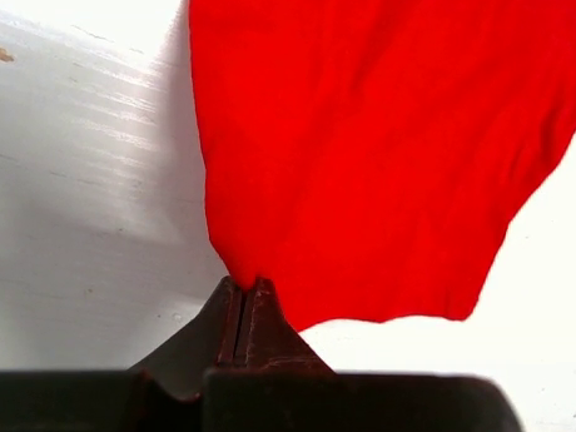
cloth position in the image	(401, 117)
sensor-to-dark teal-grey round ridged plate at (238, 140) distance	no dark teal-grey round ridged plate in view
